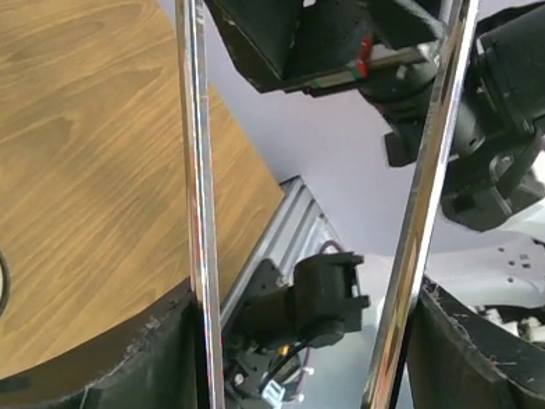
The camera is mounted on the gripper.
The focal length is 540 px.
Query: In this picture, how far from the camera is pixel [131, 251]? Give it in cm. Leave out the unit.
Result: 53.3
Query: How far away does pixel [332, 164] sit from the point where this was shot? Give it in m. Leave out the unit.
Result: 0.860
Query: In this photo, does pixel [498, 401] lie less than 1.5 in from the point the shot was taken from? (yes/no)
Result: No
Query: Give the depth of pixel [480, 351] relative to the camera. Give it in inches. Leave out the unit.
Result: 3.4
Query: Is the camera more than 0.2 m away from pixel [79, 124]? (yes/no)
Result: Yes
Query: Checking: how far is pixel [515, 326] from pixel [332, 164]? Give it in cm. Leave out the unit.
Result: 40.4
